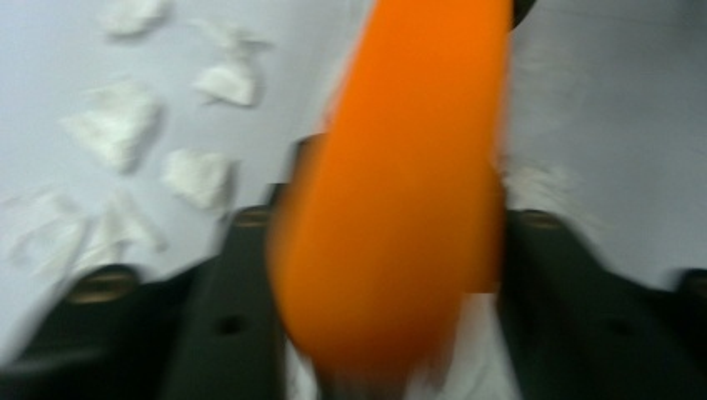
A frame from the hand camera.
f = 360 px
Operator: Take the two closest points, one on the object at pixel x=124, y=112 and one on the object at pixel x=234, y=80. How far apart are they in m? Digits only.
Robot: 0.023
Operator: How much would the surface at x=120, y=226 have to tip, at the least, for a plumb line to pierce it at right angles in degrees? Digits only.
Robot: 2
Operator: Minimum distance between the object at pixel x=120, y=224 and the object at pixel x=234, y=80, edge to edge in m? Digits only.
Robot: 0.068
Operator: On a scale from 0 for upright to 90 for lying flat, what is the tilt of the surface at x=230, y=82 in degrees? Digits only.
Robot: 86
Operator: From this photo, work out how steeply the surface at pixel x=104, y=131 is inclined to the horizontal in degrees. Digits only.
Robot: 0
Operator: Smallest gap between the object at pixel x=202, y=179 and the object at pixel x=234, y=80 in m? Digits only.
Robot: 0.029
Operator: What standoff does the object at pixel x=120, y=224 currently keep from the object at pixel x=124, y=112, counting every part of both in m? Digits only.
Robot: 0.013
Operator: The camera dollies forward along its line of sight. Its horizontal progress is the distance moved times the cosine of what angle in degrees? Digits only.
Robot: 75
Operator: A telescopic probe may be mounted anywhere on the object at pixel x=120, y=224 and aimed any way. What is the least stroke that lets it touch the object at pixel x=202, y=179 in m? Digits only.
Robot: 0.019
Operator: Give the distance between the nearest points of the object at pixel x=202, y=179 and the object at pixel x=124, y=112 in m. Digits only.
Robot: 0.019
